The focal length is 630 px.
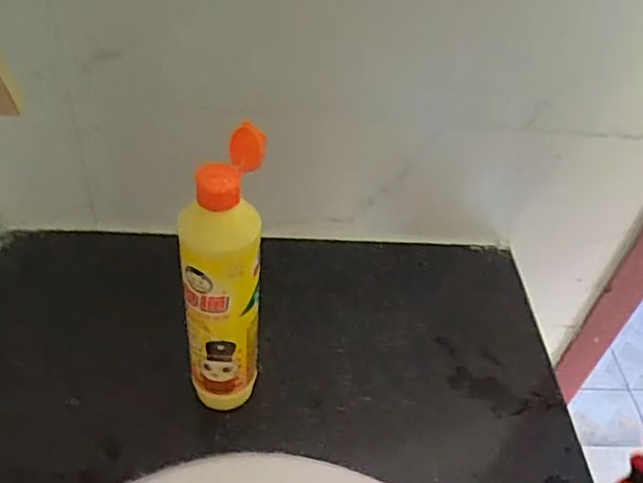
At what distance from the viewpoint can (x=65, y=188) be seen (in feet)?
1.992

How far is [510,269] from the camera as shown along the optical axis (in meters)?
0.676

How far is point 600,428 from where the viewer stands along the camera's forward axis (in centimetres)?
139.6

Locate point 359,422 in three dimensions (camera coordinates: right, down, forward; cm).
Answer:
(3.2, 15.2, 53.2)

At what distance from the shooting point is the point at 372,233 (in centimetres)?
67.9

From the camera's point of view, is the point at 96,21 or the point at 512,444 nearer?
the point at 96,21

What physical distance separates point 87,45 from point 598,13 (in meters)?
0.385

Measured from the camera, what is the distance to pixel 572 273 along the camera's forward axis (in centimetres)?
74.1

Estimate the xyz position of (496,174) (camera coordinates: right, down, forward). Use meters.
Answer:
(0.179, -0.069, 0.648)

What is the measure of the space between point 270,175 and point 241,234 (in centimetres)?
22.7

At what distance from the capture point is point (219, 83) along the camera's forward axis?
531 mm

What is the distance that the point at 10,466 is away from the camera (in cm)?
47.7

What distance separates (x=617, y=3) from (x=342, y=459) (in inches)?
15.66

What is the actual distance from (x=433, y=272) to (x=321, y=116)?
8.19 inches

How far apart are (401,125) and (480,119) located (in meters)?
0.072

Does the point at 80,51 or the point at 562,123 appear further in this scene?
the point at 562,123

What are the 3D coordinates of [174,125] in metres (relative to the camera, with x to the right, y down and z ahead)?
(-0.130, -0.103, 0.557)

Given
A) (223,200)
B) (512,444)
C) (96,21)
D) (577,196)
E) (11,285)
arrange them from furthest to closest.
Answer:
(577,196)
(11,285)
(512,444)
(96,21)
(223,200)

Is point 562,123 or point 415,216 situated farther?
point 415,216

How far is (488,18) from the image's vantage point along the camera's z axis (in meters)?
0.434

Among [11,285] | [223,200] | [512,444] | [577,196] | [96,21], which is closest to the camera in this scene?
[223,200]

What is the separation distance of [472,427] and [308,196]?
0.269m

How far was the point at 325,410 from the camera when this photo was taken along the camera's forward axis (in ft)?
1.755
